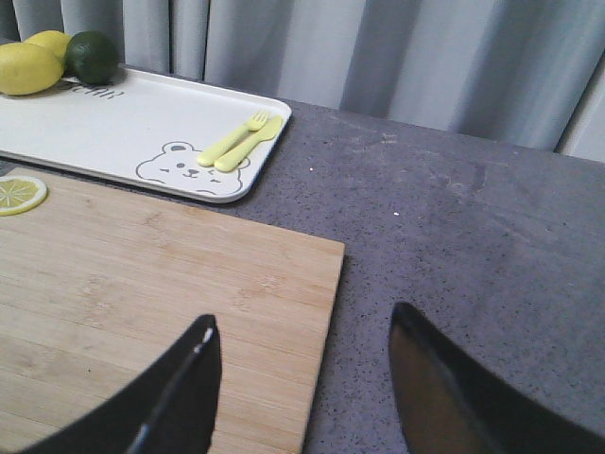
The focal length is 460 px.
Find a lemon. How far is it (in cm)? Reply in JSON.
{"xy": [30, 68], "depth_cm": 57.5}
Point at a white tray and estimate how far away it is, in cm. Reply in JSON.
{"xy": [137, 131], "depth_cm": 56.3}
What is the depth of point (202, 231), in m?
0.41
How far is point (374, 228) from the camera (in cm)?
47.4
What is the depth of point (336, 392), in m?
0.32
